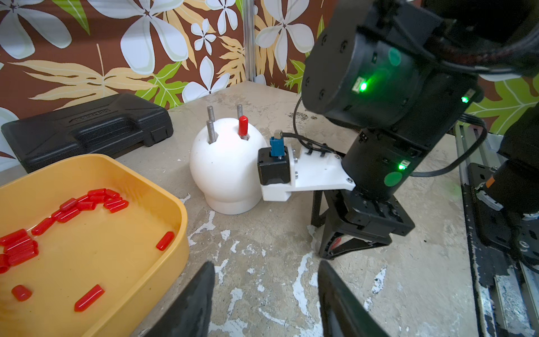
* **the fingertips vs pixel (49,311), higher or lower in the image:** higher
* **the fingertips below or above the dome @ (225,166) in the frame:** below
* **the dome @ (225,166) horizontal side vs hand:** left
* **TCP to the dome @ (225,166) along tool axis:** 150 mm
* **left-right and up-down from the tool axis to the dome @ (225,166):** left: 53 mm, down: 21 mm
